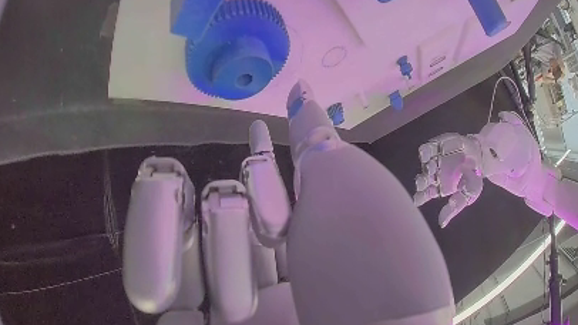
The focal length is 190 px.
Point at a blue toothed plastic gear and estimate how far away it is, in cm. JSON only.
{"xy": [245, 42], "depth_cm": 8.4}
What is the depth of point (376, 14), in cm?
10.2
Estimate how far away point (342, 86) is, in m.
0.207
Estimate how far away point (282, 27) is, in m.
0.094
